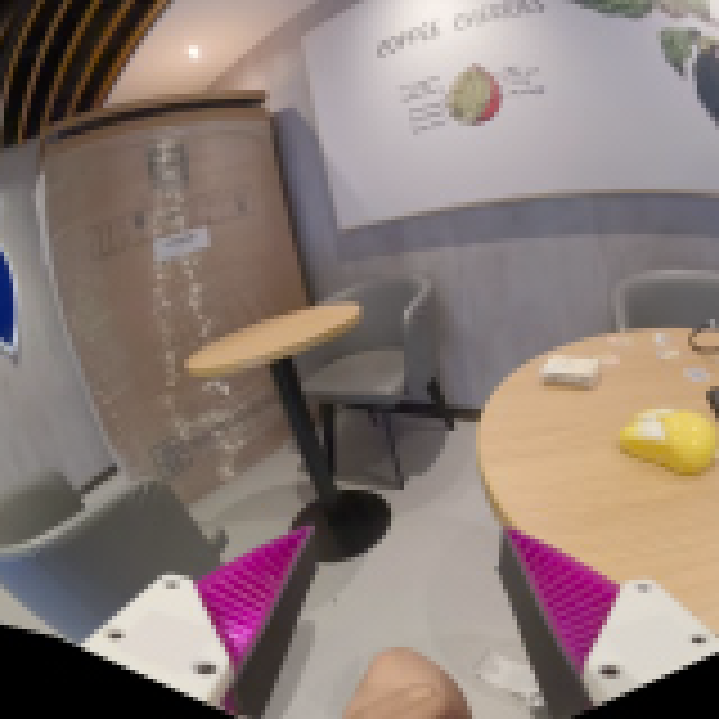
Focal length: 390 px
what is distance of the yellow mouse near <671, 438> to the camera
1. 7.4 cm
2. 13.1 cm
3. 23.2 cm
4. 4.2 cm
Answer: 3.
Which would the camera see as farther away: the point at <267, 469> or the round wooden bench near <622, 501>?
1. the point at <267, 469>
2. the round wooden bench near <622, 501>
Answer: 1.
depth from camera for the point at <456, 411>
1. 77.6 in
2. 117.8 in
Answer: 1.
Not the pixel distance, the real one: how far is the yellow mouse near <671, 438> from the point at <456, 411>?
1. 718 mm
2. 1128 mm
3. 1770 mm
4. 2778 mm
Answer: 3.
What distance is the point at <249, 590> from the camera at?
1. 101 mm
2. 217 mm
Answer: 1.
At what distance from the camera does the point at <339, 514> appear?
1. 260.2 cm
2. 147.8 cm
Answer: 2.
